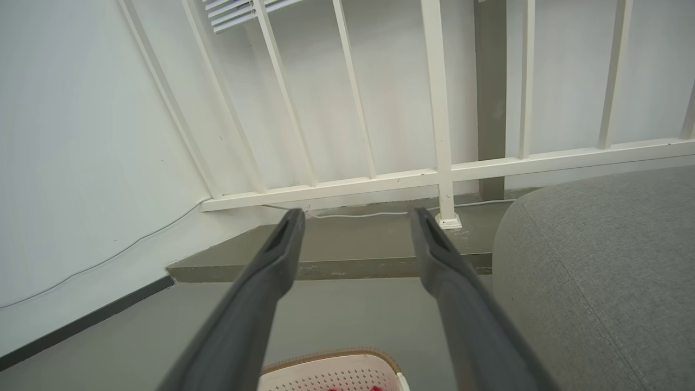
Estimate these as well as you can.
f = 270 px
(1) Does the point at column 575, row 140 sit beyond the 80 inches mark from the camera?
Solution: No
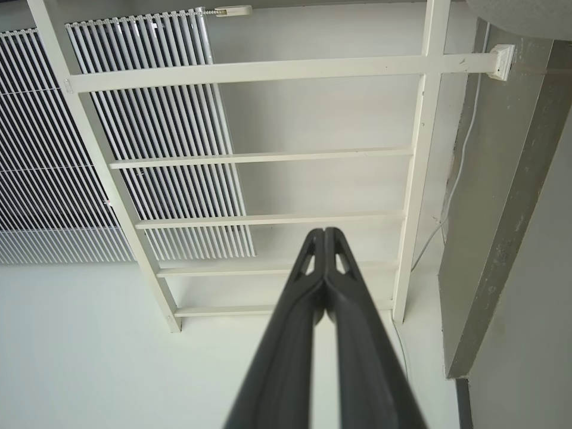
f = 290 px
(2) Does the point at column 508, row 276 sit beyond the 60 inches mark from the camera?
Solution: No
